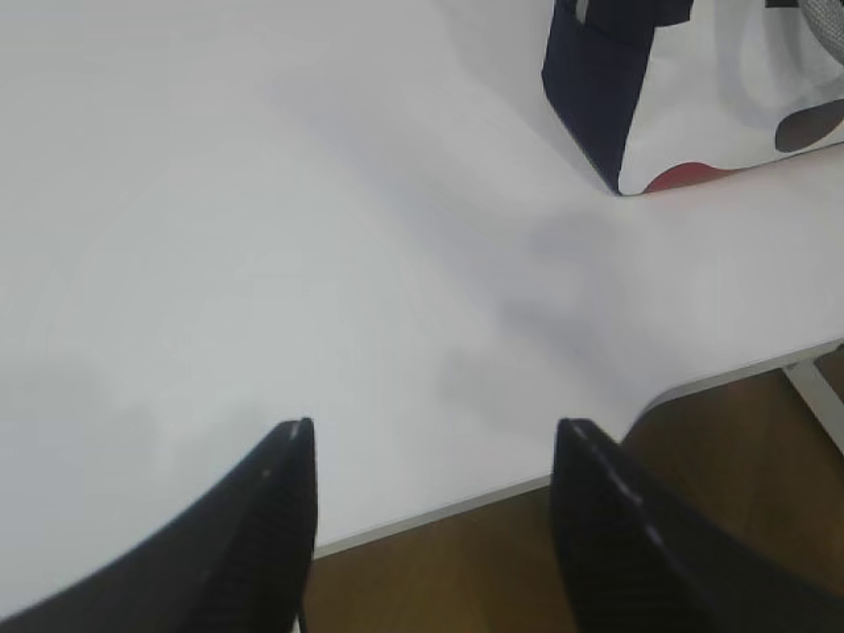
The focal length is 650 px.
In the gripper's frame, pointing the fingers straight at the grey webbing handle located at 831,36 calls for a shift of 7.9 inches to the right and 3.0 inches up.
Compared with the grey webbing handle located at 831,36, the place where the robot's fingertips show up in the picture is lower.
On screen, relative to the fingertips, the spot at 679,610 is lower.
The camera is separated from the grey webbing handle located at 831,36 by 12.8 inches.
